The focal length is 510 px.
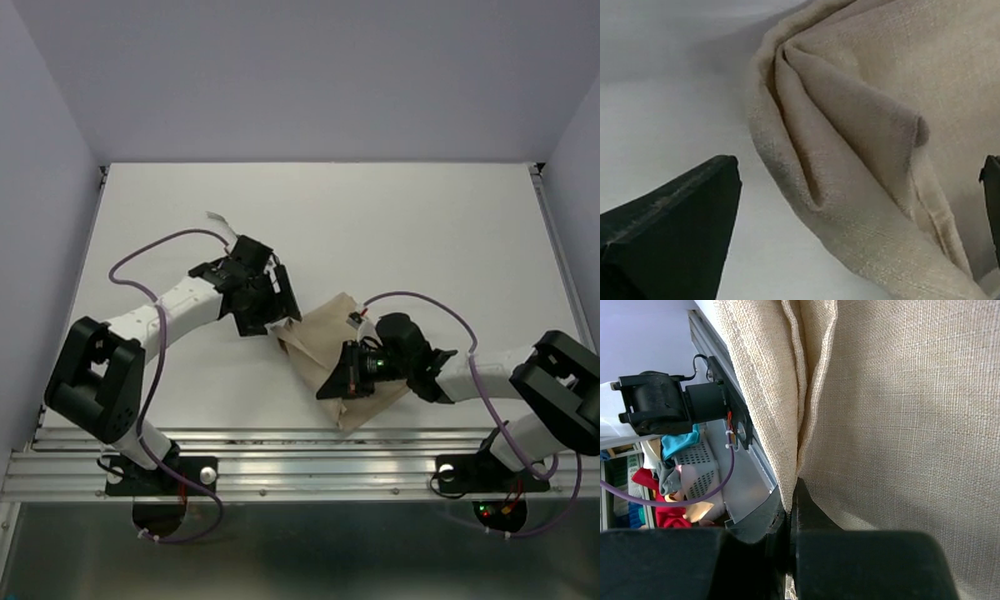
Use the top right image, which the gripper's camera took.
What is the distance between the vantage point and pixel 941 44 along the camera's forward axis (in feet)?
0.665

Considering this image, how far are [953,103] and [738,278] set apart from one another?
5.19 inches

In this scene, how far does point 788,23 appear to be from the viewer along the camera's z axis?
0.595 feet

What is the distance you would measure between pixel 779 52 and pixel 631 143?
6.2 cm

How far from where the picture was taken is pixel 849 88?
16.7cm

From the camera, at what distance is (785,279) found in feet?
0.871

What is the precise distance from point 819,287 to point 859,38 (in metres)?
0.147

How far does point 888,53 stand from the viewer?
0.197m

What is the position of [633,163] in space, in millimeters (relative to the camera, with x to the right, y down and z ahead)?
(-60, 5, 198)

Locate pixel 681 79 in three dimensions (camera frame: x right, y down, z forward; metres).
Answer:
(-0.041, -0.025, 0.184)

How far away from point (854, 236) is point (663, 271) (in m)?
0.073

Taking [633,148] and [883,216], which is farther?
[633,148]

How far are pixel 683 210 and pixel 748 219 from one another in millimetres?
120

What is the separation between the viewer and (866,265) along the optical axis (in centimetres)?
16.9

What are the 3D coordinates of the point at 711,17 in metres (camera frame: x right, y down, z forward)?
(-0.029, -0.045, 0.173)

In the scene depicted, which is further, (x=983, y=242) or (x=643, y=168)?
(x=983, y=242)

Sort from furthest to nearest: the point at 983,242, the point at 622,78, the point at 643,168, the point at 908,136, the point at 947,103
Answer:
the point at 983,242 → the point at 947,103 → the point at 643,168 → the point at 622,78 → the point at 908,136

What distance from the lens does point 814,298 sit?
11.11 inches

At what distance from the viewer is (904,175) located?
0.165 metres

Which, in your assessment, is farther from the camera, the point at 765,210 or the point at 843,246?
the point at 765,210

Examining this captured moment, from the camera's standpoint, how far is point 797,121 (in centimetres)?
16.8

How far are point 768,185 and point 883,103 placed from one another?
0.081 metres

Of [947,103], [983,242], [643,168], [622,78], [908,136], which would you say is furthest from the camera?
[983,242]
